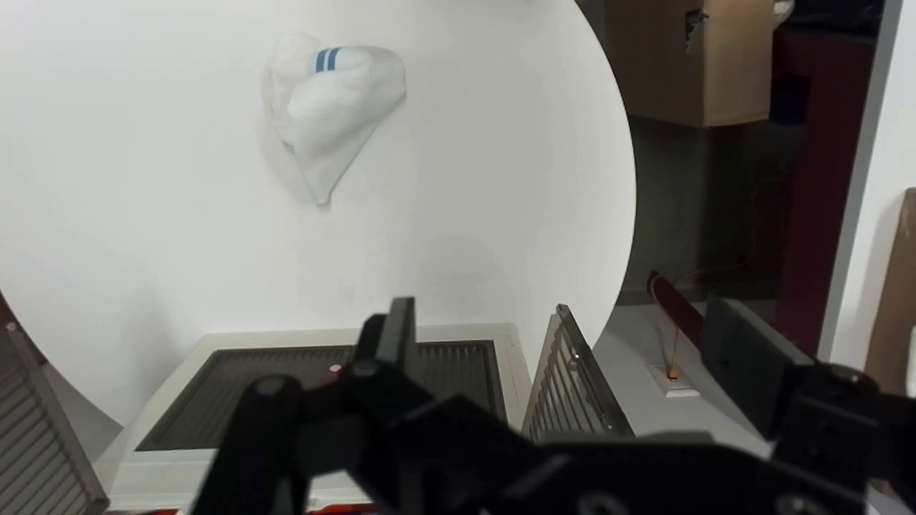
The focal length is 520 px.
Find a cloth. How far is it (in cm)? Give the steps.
Position in the image: (335, 86)
Opposite edges: (268, 63), (368, 137)
Apparent size = √((368 - 268)² + (137 - 63)²) = 124 px
Physical size ≈ 15.0 cm
Distance from the camera = focal length × physical size / apparent size = 520 × 15.0 / 124 = 62.9 cm
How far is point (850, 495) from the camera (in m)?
0.076
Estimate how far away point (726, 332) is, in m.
0.148
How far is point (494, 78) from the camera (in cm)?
67.5
